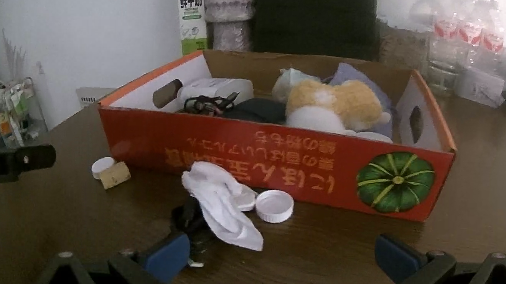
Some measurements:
Question: Told to pick the object farther left in the photo, which should the robot choose: the plush toy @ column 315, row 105 or the white tissue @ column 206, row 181?
Answer: The white tissue

Question: If the plush toy and the white tissue swapped places, on which side of the plush toy would the white tissue then be in the image, right or left?
Answer: Right

Question: Suppose the image is cut down the middle and the two halves trade places. Would the part of the orange cardboard box @ column 398, row 180 then sit in the right-hand half?
Answer: No

